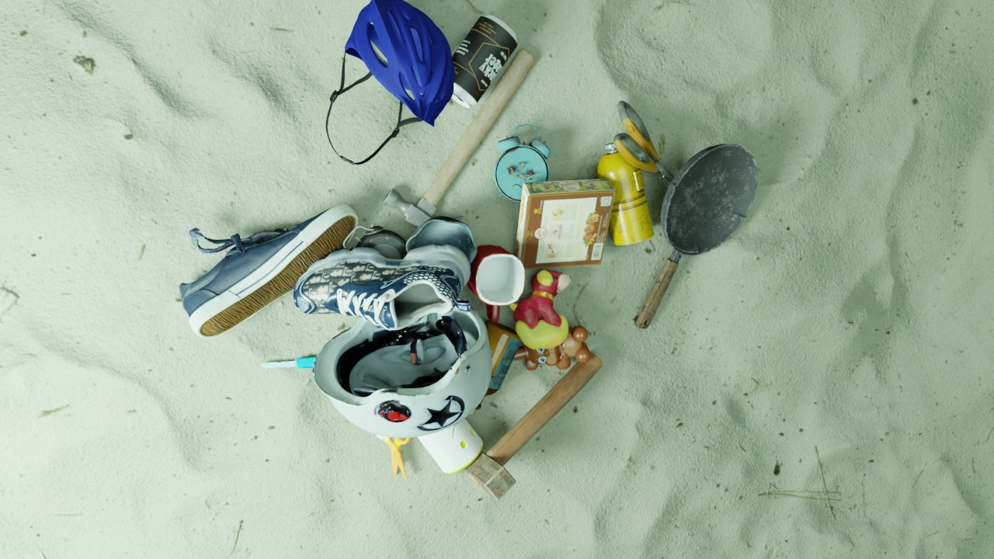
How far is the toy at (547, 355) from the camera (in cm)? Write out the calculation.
Opposite edges: (514, 359), (588, 334)
True size ≈ 13.4 cm
Size in pixels = √((588 − 514)² + (359 − 334)²) = 78 px
Focal length ≈ 710 px
Distance = focal length × true size / size in pixels = 710 × 13.4 / 78 = 122.0 cm
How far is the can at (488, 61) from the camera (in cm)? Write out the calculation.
Opposite edges: (504, 22), (452, 99)
True size ≈ 14.2 cm
Size in pixels = √((504 − 452)² + (99 − 22)²) = 93 px
Distance = focal length × true size / size in pixels = 710 × 14.2 / 93 = 108.4 cm
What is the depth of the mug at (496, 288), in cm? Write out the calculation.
Opposite edges: (495, 245), (495, 323)
True size ≈ 12.5 cm
Size in pixels = 323 − 245 = 78 px
Distance = focal length × true size / size in pixels = 710 × 12.5 / 78 = 113.8 cm
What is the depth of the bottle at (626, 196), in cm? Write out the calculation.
Opposite edges: (612, 143), (635, 243)
True size ≈ 17.1 cm
Size in pixels = √((635 − 612)² + (243 − 143)²) = 103 px
Distance = focal length × true size / size in pixels = 710 × 17.1 / 103 = 117.9 cm
